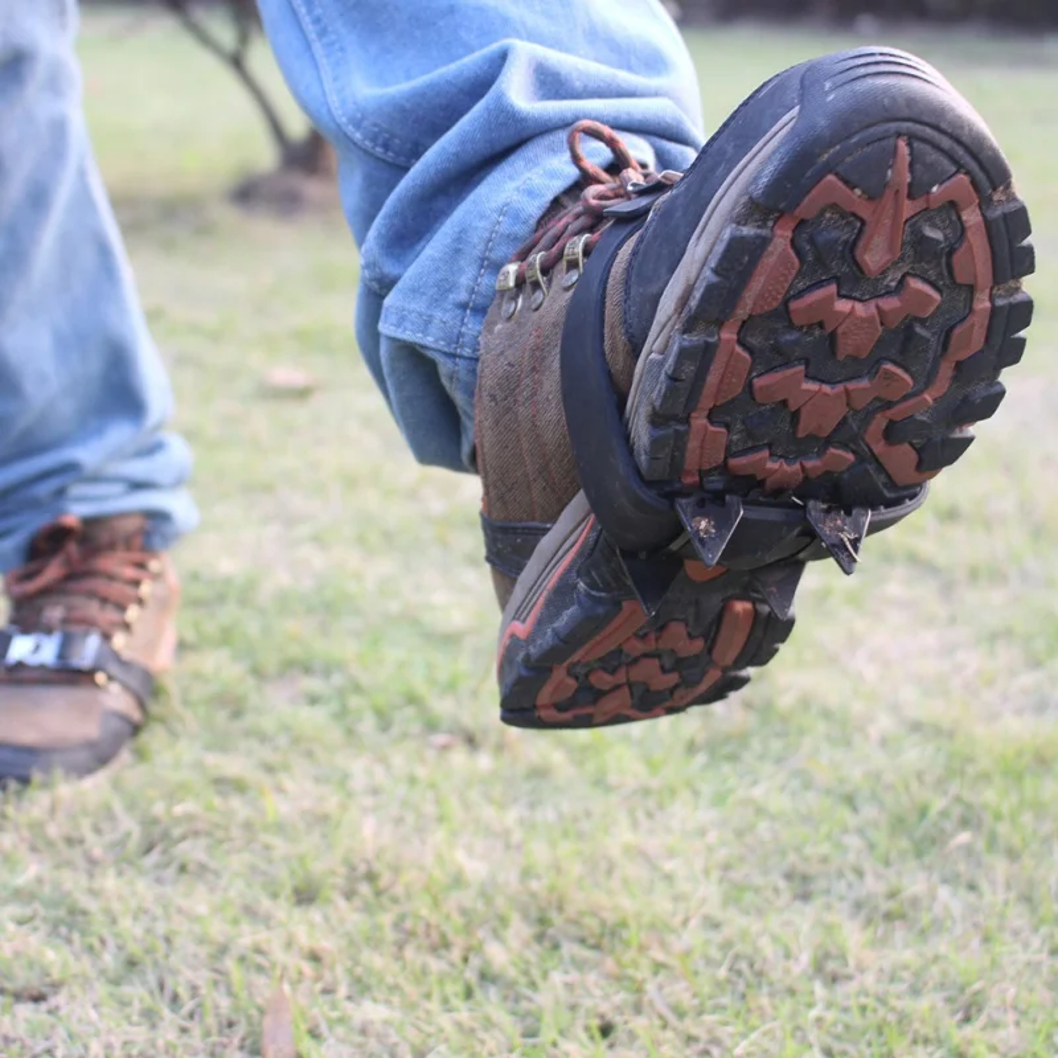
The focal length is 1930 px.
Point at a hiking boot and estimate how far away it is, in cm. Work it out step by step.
Position in the image: (737, 382)
Opposite edges: (504, 716), (948, 86)
Apparent size = √((948 - 504)² + (716 - 86)²) = 771 px
Physical size ≈ 23.3 cm
Distance from the camera = focal length · physical size / apparent size = 1930 · 23.3 / 771 = 58.3 cm
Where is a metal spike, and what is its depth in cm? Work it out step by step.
Position in the image: (840, 532)
Opposite edges: (817, 500), (857, 561)
Apparent size = √((857 - 817)² + (561 - 500)²) = 73 px
Physical size ≈ 2.2 cm
Distance from the camera = focal length · physical size / apparent size = 1930 · 2.2 / 73 = 58.2 cm
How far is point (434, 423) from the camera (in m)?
0.720
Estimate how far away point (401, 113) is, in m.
0.676
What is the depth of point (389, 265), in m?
0.685
